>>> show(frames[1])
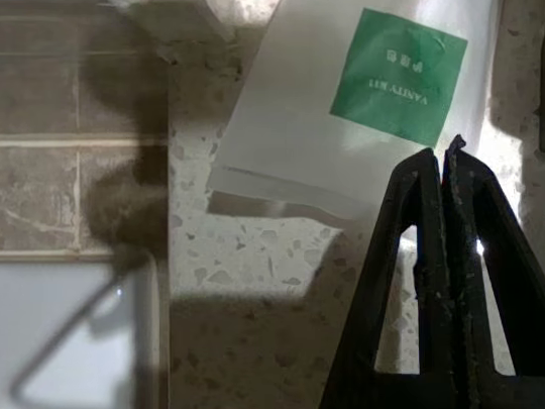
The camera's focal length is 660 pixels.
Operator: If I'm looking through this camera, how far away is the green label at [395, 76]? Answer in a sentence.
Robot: The photo places the green label at [395, 76] at a depth of 16.2 centimeters.
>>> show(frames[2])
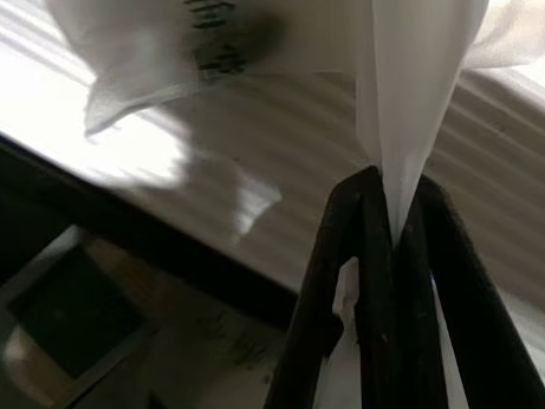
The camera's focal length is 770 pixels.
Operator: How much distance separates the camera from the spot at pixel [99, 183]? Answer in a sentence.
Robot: The distance between the lens and the spot at pixel [99, 183] is 17.3 centimeters.
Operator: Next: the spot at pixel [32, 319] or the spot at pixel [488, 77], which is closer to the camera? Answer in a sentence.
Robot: Of the spot at pixel [32, 319] and the spot at pixel [488, 77], the one in front from the camera's view is the spot at pixel [488, 77].
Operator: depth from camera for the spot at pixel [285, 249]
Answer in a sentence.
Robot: Seen from the camera, the spot at pixel [285, 249] lies at a depth of 17.3 centimeters.
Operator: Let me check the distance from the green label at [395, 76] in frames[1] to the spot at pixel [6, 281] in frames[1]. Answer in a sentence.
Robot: distance from the green label at [395, 76] in frames[1] to the spot at pixel [6, 281] in frames[1] is roughly 35.2 centimeters
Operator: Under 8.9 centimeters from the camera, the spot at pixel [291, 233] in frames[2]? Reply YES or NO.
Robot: NO.
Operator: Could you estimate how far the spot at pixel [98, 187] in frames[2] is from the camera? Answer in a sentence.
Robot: Relative to the camera, the spot at pixel [98, 187] in frames[2] sits at a depth of 17.3 centimeters.
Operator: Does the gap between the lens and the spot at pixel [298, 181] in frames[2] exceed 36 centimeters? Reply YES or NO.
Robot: NO.
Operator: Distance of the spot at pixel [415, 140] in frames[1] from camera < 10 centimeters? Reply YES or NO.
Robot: NO.
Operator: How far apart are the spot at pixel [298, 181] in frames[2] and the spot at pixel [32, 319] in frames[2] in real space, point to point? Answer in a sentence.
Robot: The real-world distance between the spot at pixel [298, 181] in frames[2] and the spot at pixel [32, 319] in frames[2] is approximately 9.8 centimeters.
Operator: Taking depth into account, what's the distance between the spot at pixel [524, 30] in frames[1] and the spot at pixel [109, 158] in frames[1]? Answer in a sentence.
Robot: Measured in 3D, the distance from the spot at pixel [524, 30] in frames[1] to the spot at pixel [109, 158] in frames[1] is 34.2 centimeters.
